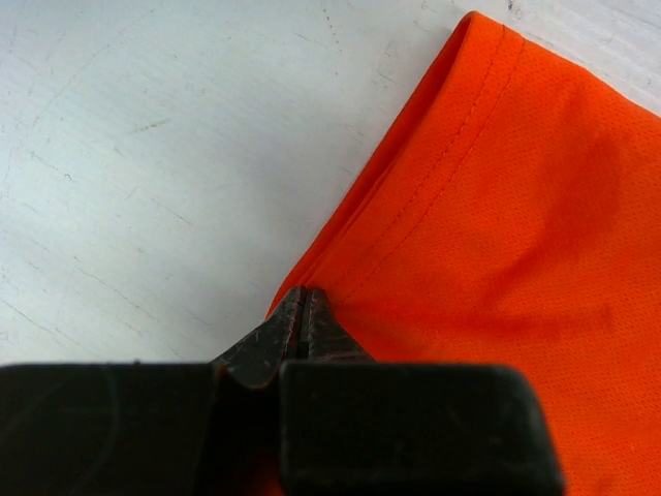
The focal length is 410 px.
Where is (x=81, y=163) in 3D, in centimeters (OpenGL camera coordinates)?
(-10.0, 3.6, -16.6)

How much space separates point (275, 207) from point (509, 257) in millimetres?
86

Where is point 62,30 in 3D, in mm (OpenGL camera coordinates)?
(-104, 88, -160)

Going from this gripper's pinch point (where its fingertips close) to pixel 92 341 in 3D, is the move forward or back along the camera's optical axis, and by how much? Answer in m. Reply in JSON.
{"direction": "forward", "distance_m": 0.025}

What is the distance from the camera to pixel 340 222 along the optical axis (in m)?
0.149

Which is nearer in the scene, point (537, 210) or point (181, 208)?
point (537, 210)

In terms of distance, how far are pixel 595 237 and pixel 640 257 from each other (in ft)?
0.052

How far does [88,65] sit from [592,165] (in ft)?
0.623

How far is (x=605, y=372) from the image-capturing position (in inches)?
5.48

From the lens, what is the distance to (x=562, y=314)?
0.140 meters

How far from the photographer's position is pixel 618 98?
127 millimetres

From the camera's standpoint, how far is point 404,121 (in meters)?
0.140

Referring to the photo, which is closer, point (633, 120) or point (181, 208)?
point (633, 120)

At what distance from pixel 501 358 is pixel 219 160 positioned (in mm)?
127

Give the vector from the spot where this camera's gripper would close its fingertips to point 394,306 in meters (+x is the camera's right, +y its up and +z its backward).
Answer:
(0.032, -0.003, 0.000)

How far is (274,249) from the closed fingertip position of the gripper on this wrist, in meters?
0.023

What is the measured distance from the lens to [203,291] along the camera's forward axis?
6.40 inches

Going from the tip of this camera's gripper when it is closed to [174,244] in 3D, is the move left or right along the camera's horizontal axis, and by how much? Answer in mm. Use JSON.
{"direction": "left", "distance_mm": 54}

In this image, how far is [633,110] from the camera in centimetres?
12.6

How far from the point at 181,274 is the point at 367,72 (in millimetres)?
105

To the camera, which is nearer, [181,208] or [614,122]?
[614,122]

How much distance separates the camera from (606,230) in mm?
133

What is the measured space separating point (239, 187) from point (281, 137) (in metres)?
0.025

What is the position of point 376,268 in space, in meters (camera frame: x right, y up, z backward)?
(0.020, -0.006, -0.148)

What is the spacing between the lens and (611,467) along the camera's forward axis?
0.457ft
